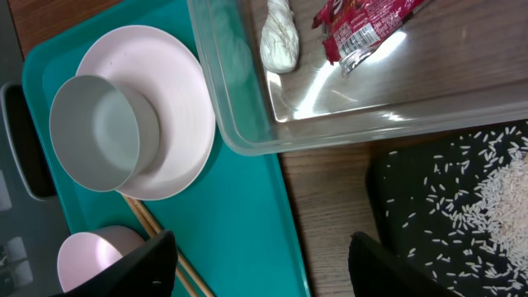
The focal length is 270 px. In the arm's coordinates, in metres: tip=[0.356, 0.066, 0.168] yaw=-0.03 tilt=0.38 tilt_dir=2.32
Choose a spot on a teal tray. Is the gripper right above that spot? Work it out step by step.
Teal tray: pixel (228, 219)
Going straight down, the gripper lands at: (310, 154)
Offset right in the picture ≈ -0.088 m
Offset up in the picture ≈ -0.078 m
Picture right, in the arm's axes = (cos(yaw), sin(yaw)) = (cos(-0.03), sin(-0.03)) = (1.000, -0.030)
Picture up, in the arm's axes = (-sin(yaw), cos(yaw)) = (0.030, 1.000)
Move = offset right × picture right + offset up × picture up = -0.088 × (1.000, -0.030) + (-0.078) × (0.030, 1.000) = (-0.090, -0.075) m
New position = tip + move = (0.356, 0.066) + (-0.090, -0.075) = (0.266, -0.009) m
Distance to move = √((-0.090)² + (-0.075)²) = 0.117 m
Lined up (within 0.02 m)? 0.117 ≥ 0.02, so no
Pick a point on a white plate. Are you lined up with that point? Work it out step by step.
White plate: pixel (138, 57)
Going straight down, the gripper lands at: (310, 154)
Offset right in the picture ≈ -0.193 m
Offset up in the picture ≈ 0.100 m
Picture right, in the arm's axes = (cos(yaw), sin(yaw)) = (cos(-0.03), sin(-0.03)) = (1.000, -0.030)
Picture up, in the arm's axes = (-sin(yaw), cos(yaw)) = (0.030, 1.000)
Move = offset right × picture right + offset up × picture up = -0.193 × (1.000, -0.030) + 0.100 × (0.030, 1.000) = (-0.190, 0.106) m
New position = tip + move = (0.356, 0.066) + (-0.190, 0.106) = (0.166, 0.172) m
Distance to move = √((-0.190)² + 0.106²) = 0.218 m
Lined up (within 0.02 m)? 0.218 ≥ 0.02, so no
